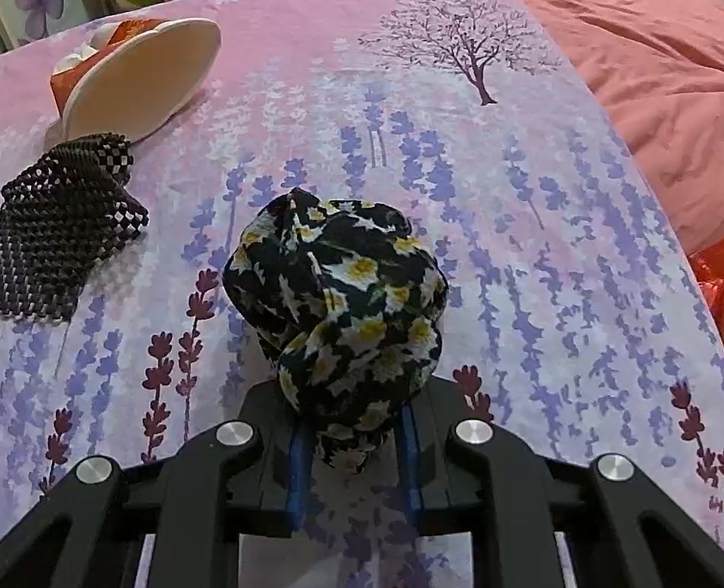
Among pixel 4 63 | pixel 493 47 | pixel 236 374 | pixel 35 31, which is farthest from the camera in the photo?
pixel 35 31

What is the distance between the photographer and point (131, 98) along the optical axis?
180 mm

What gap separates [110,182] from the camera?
0.524ft

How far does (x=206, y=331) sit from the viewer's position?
0.459 ft

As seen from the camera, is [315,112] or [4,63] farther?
[4,63]

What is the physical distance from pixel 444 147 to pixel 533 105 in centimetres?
5.3

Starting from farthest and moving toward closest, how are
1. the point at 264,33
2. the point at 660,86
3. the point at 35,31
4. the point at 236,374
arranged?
the point at 35,31
the point at 660,86
the point at 264,33
the point at 236,374

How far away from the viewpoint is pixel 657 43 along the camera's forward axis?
684 mm

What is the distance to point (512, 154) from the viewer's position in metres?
0.171

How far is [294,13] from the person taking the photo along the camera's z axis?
256 millimetres

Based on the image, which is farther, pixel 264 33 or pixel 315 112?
pixel 264 33

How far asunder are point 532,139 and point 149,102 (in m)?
0.173

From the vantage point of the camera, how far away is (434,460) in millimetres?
79

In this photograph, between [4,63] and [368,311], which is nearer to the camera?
[368,311]

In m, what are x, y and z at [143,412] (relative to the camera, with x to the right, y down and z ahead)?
(-0.065, 0.037, 0.126)

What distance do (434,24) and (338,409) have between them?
0.235m

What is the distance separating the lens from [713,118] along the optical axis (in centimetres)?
53.4

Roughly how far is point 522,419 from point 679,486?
0.054m

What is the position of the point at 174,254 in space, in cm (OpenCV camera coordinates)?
(-6.7, -1.3, 15.7)

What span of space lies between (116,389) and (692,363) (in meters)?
0.181

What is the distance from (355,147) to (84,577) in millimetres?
169

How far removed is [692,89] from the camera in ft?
1.931

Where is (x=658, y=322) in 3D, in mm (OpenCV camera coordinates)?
(95, 12, 128)
